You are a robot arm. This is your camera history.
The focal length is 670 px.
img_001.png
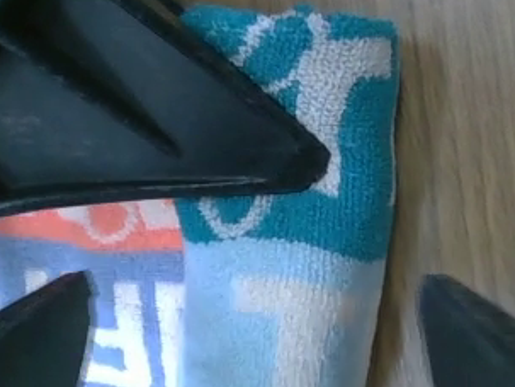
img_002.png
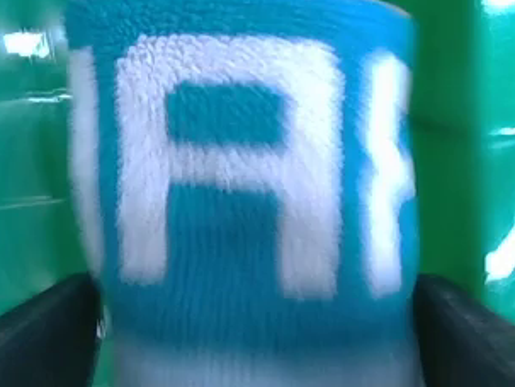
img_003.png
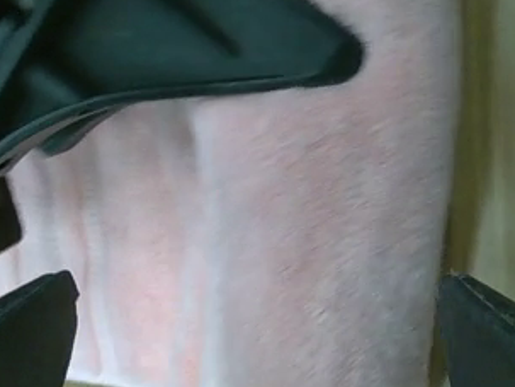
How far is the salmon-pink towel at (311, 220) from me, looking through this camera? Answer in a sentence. From where the picture was taken, the salmon-pink towel at (311, 220) is about 193 millimetres away.
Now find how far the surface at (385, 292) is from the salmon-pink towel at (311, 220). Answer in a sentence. From the salmon-pink towel at (311, 220) to the surface at (385, 292) it is 30 millimetres.
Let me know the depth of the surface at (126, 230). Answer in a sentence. The distance from the camera to the surface at (126, 230) comes out to 298 millimetres.
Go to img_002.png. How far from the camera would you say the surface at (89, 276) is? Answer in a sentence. In camera coordinates, the surface at (89, 276) has a depth of 144 millimetres.
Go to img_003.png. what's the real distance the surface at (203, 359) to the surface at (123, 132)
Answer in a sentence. A string stretched from the surface at (203, 359) to the surface at (123, 132) would measure 122 millimetres.
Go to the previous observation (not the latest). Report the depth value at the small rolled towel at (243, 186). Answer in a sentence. The camera is separated from the small rolled towel at (243, 186) by 109 millimetres.
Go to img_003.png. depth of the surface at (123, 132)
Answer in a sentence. From where the picture was taken, the surface at (123, 132) is about 293 millimetres away.
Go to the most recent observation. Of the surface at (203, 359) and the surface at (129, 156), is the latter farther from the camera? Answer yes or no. Yes
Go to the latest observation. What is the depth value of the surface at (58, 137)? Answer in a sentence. From the lens, the surface at (58, 137) is about 241 millimetres away.
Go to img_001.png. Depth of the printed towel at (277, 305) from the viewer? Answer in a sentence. Looking through the camera, the printed towel at (277, 305) is about 163 millimetres away.
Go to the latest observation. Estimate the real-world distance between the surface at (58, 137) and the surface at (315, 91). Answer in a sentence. distance from the surface at (58, 137) to the surface at (315, 91) is roughly 101 millimetres
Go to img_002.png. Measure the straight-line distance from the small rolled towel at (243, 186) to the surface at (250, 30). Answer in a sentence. Going straight from the small rolled towel at (243, 186) to the surface at (250, 30) covers 25 millimetres.
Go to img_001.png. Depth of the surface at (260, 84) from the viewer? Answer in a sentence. The depth of the surface at (260, 84) is 159 millimetres.
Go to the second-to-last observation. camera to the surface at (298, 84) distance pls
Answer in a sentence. The camera is separated from the surface at (298, 84) by 108 millimetres.
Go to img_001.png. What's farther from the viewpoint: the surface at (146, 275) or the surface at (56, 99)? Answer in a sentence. Measured from the camera, the farther of the surface at (146, 275) and the surface at (56, 99) is the surface at (146, 275).
